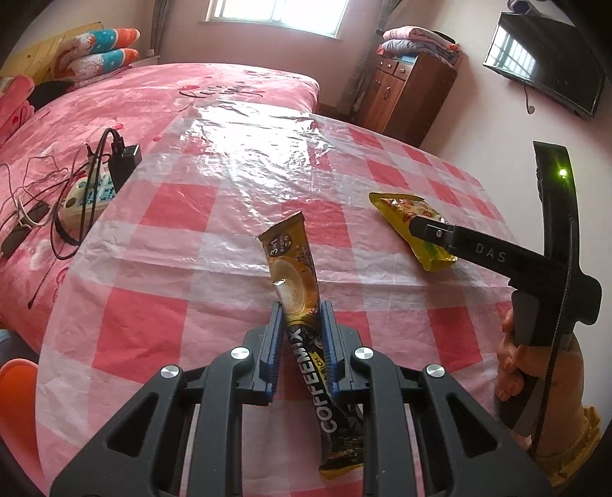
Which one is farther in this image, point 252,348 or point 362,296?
point 362,296

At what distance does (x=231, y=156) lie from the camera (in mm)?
231

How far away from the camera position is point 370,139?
0.363 m

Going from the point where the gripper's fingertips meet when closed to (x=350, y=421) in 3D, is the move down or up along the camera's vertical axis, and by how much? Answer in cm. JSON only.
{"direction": "down", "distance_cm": 3.9}

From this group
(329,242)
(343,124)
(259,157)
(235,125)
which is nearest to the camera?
(329,242)

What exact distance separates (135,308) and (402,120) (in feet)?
5.568

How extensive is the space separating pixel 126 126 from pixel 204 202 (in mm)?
544

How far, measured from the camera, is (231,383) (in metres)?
0.061

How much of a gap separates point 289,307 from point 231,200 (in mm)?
115

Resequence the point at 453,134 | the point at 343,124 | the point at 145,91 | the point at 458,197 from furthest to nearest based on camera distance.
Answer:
1. the point at 453,134
2. the point at 145,91
3. the point at 343,124
4. the point at 458,197

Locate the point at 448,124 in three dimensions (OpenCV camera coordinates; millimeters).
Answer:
(916, -785, 1108)

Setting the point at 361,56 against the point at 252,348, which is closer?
the point at 252,348

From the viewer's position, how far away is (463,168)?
0.988 meters

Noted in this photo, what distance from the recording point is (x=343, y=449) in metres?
0.072

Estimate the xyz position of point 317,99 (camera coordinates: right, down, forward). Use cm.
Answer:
(8.0, -81.2, 108.4)

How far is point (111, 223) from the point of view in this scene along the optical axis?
141 mm

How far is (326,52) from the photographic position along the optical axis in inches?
69.63

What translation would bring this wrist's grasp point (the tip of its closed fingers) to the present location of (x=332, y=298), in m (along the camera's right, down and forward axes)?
(0.020, -0.003, 0.022)

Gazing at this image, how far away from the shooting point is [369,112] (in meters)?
1.719

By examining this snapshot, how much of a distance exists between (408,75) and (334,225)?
5.001 feet

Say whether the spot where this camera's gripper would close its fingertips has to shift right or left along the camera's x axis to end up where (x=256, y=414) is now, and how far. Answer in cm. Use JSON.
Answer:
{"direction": "left", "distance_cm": 2.3}

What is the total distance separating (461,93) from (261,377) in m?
1.666

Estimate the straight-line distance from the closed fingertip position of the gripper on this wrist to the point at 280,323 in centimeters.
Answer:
3.1

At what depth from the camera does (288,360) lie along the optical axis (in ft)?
0.390

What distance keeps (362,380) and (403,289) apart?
121mm

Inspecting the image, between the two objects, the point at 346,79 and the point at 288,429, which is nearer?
the point at 288,429

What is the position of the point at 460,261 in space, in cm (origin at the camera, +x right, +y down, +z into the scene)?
(17.3, 1.3, 21.5)
